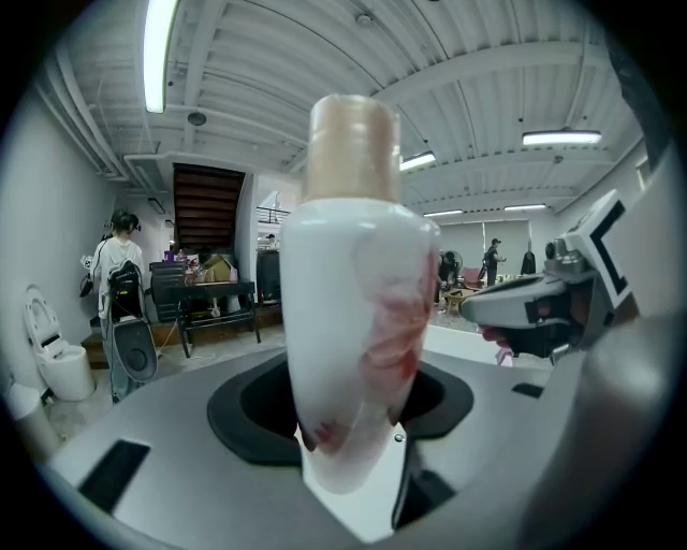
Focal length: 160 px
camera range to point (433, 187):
3.49 m
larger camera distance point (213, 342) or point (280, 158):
point (280, 158)
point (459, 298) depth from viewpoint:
2.66 m
